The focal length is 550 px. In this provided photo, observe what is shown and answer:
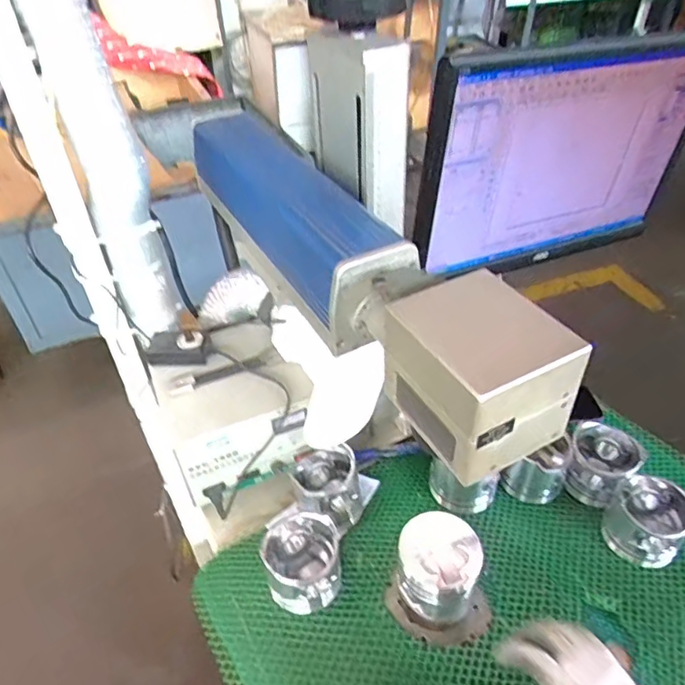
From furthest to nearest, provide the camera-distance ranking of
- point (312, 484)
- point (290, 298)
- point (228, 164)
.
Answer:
point (312, 484) → point (228, 164) → point (290, 298)

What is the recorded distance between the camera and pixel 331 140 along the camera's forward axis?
2.104 feet

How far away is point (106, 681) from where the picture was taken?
128.9cm

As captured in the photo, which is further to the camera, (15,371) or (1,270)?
(15,371)

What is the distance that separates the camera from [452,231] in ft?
2.367

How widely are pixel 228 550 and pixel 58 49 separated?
0.641 meters

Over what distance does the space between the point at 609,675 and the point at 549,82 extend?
1.979 ft

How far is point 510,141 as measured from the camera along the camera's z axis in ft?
2.196

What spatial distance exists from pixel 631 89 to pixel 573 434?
17.40 inches

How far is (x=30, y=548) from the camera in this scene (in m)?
1.507

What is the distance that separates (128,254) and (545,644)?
0.692 metres

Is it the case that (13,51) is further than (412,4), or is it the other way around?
(412,4)

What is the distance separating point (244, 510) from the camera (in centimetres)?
81.3

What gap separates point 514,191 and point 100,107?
1.717 feet

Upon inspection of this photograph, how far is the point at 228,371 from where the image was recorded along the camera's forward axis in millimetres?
805

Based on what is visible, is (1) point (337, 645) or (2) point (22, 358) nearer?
(1) point (337, 645)

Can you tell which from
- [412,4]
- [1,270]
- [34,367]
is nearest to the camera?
[1,270]

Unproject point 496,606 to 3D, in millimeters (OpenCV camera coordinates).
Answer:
(182, 312, 657)

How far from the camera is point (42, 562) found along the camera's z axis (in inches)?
58.12

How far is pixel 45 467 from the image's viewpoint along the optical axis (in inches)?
64.37

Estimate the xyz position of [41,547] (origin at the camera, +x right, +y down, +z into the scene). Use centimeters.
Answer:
(-81.6, 55.4, 150.3)

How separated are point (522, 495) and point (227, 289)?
0.539 m

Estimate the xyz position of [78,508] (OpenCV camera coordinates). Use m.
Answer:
(-0.732, 0.461, 1.541)
